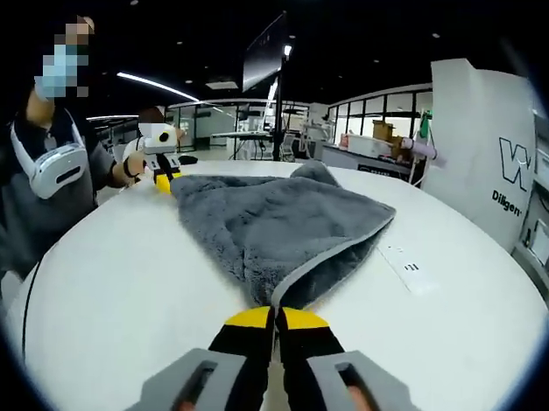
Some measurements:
the spot at pixel 204,113 farther than the spot at pixel 357,326 by: 557.9 centimetres.
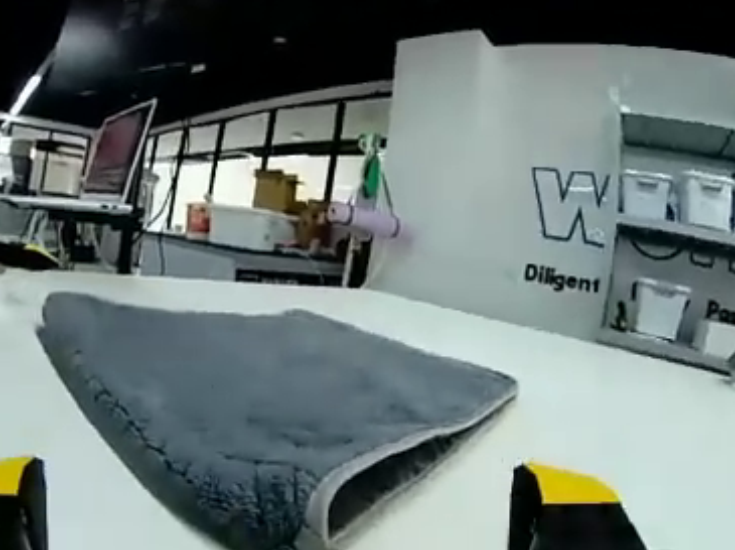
the spot at pixel 621,262 farther than the spot at pixel 23,393 by: 225.9 centimetres.
